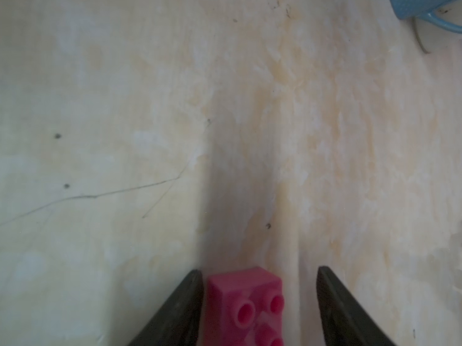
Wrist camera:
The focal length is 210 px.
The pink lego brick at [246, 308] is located 0.012 meters from the end effector's fingertips.
